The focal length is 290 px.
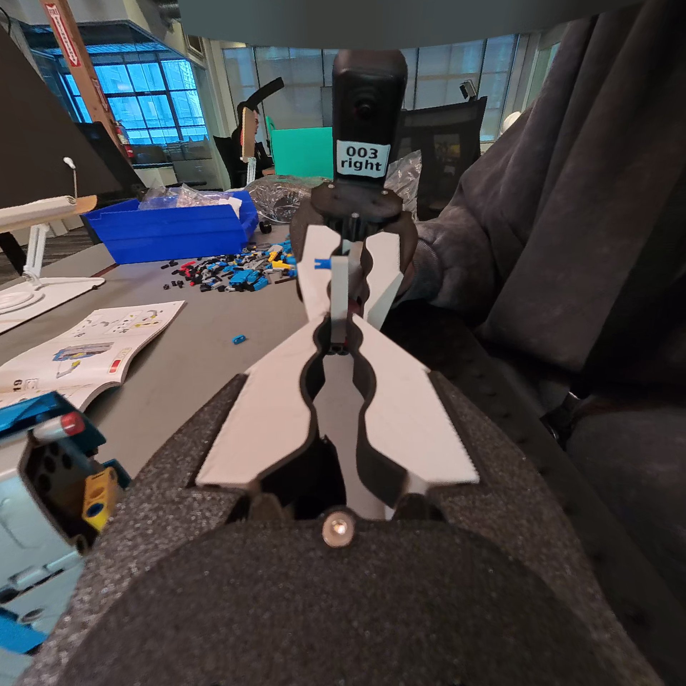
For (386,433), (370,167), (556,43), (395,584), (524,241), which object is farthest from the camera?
(556,43)

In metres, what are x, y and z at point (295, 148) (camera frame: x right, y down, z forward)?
(-0.225, -0.925, 1.366)

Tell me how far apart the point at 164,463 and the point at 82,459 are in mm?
90

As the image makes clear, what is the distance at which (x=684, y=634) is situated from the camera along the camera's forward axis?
11.4 cm

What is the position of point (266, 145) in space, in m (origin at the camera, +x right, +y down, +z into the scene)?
(-0.783, -2.004, 2.927)

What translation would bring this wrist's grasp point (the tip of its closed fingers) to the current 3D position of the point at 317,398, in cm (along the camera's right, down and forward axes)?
(-2.3, 6.5, 10.5)

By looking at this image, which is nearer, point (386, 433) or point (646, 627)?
point (386, 433)

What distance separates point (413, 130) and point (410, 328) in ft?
4.930

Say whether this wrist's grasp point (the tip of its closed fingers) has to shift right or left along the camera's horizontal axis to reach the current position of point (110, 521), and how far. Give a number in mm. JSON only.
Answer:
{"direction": "left", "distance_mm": 45}

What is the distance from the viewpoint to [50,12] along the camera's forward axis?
114.67 inches

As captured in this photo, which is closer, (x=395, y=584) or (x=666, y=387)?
(x=395, y=584)

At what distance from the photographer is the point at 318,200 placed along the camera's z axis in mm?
221

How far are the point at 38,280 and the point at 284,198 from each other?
568mm

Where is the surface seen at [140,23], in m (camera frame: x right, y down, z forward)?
(-2.823, -4.450, 4.007)

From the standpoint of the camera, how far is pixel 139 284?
51.1 cm

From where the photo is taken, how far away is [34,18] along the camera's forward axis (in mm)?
3793

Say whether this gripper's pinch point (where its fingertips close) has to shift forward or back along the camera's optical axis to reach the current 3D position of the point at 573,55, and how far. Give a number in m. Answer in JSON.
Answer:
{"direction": "forward", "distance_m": 0.060}

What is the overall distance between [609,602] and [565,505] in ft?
0.132

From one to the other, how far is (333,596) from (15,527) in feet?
0.342

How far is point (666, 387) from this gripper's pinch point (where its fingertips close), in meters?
0.179

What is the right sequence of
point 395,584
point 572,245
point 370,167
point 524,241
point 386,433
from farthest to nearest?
point 524,241
point 370,167
point 572,245
point 386,433
point 395,584

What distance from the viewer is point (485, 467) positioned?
6.6cm

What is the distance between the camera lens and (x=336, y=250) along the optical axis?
197 millimetres

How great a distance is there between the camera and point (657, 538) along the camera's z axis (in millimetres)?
132

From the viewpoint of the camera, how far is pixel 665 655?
0.359 feet

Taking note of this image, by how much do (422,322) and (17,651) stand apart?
1.067 feet

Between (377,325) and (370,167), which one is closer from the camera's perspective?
(377,325)
